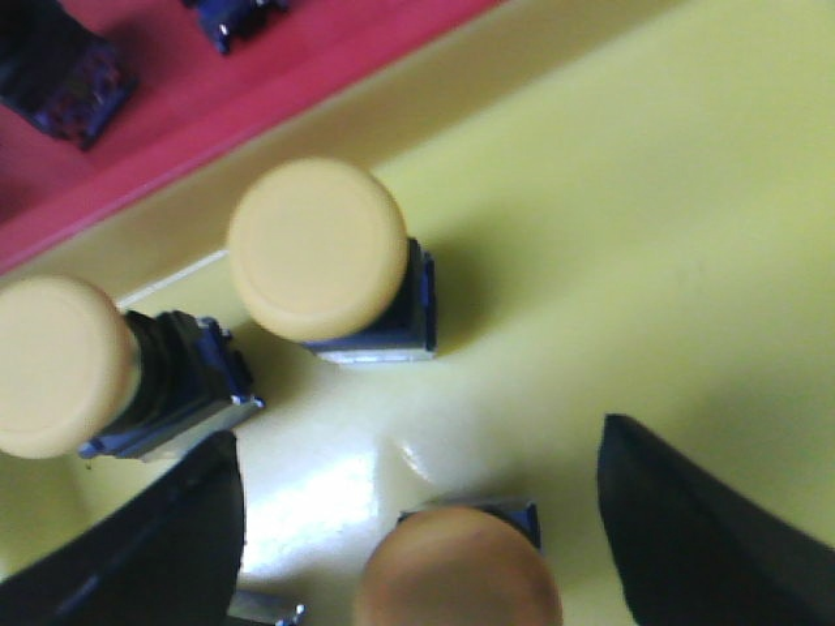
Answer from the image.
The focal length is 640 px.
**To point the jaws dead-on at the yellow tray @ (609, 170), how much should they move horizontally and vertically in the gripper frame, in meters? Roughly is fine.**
0.06m right, 0.04m up

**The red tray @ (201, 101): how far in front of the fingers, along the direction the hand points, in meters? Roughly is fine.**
0.14m

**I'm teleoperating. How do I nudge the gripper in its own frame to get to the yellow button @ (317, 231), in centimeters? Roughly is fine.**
2cm left, 4cm up, 3cm forward

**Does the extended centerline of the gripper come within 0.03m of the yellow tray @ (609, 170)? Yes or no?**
No

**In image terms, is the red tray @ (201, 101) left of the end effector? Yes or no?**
Yes

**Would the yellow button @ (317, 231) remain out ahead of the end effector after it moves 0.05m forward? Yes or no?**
No

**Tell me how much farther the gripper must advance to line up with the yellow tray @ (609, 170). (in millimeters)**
112mm

